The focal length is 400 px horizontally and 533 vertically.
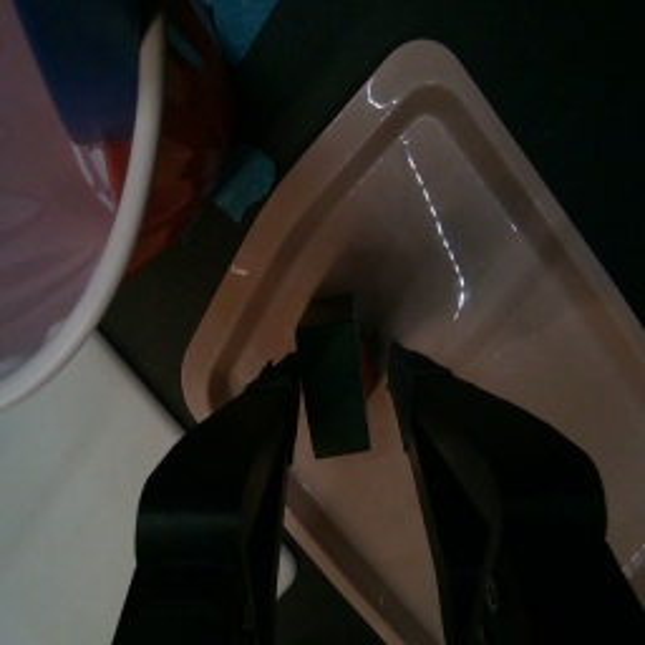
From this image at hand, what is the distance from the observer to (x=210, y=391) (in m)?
0.17

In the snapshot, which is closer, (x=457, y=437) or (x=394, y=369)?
(x=457, y=437)

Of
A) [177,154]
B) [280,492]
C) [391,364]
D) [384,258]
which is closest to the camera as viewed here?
[177,154]

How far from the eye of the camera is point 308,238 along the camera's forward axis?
0.16 metres

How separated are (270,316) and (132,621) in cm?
11.2

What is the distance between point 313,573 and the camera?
191mm

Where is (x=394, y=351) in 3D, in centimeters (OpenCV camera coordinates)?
(2.4, 0.7, 13.6)

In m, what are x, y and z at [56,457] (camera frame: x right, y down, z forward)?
(-0.129, 0.048, 0.187)

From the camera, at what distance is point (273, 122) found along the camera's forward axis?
0.515 feet

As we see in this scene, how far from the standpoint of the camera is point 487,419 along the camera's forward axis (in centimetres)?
8.9

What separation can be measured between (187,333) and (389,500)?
0.352ft

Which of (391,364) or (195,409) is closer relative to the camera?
(391,364)

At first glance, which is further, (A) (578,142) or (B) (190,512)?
(A) (578,142)

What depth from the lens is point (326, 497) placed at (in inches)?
7.20

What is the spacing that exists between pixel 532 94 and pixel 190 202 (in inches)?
5.12

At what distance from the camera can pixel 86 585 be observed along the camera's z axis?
0.652 ft

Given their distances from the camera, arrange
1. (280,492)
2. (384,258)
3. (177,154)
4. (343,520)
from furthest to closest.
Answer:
(343,520) > (384,258) > (280,492) > (177,154)

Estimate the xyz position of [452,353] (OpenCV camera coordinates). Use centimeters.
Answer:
(5.4, 1.0, 16.8)

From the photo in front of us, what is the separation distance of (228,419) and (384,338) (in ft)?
0.29

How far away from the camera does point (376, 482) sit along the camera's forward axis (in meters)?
0.18

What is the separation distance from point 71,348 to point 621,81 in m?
0.19

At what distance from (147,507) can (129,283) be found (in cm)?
12.0

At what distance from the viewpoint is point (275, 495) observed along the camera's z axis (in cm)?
11.3
